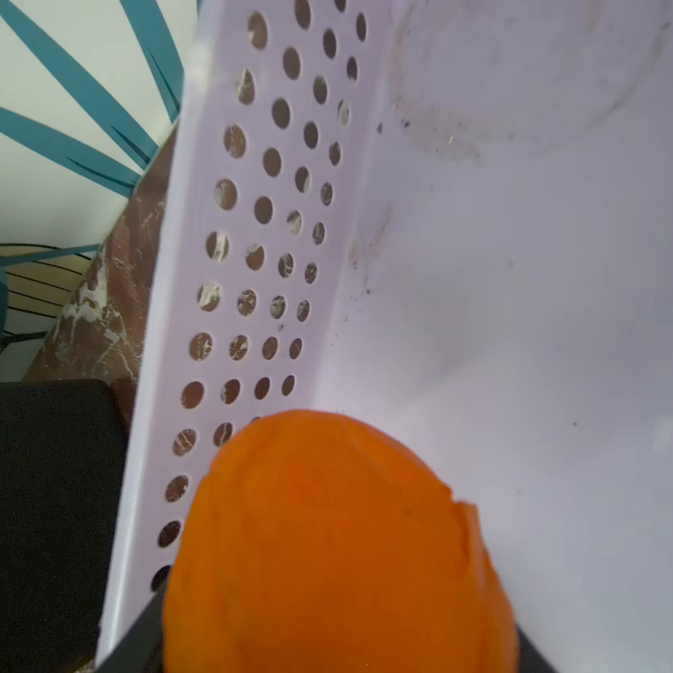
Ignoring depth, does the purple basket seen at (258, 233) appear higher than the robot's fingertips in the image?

yes

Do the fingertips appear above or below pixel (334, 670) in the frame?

above

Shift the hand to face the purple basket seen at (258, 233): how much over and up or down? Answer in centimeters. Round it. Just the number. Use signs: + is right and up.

[-2, 6]

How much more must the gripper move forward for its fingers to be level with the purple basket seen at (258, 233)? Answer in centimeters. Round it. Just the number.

6

